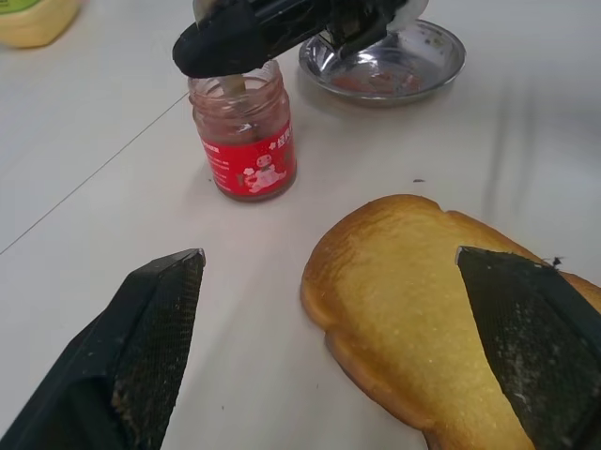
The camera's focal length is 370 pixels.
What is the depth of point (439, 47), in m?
0.325
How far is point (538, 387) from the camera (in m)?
0.069
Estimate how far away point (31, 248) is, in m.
0.239
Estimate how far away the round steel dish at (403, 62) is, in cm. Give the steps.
Physical size ≈ 13.1 cm
Edges: (310, 78), (464, 53)
Size in the image = √((464 - 310)² + (78 - 53)²) = 156 px
Depth = focal length · physical size / size in the image = 370 · 13.1 / 156 = 31.1 cm
